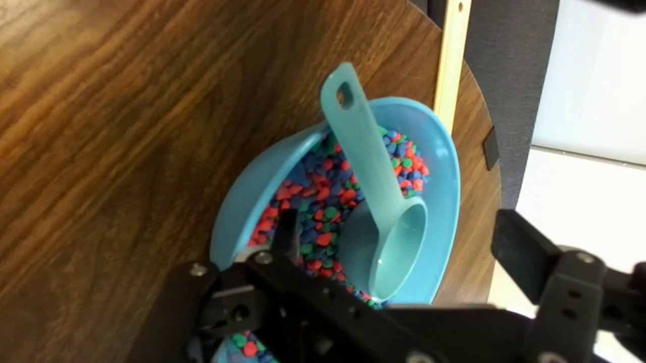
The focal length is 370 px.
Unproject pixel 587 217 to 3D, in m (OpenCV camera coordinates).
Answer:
(1.100, 0.144, 1.563)

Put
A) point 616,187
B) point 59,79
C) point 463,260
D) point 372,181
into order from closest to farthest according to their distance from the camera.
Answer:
point 59,79
point 372,181
point 463,260
point 616,187

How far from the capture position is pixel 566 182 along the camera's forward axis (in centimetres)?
159.0

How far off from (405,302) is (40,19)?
0.817 feet

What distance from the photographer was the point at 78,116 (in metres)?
0.14

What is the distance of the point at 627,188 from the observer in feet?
4.75

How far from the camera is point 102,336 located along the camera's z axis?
0.556 feet

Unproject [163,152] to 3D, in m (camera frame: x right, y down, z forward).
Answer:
(-0.073, -0.014, 0.166)

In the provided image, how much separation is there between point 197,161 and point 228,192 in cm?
2.3

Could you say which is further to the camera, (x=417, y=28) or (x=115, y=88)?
(x=417, y=28)

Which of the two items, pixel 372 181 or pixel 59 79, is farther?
pixel 372 181

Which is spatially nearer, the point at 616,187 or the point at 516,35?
the point at 516,35

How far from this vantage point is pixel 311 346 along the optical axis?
0.328 feet

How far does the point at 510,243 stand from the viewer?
0.15m

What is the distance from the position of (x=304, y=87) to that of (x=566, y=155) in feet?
5.57

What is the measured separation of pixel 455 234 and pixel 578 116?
139.5 cm

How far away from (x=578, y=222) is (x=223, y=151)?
1.82m

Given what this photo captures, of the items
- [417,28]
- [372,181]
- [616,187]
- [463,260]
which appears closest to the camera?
[372,181]

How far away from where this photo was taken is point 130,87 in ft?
0.49

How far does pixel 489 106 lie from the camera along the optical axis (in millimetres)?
1306

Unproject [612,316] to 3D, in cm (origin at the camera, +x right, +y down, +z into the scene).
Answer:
(8.8, 4.1, 11.4)

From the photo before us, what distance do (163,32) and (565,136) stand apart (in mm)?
1761

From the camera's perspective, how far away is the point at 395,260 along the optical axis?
0.22m
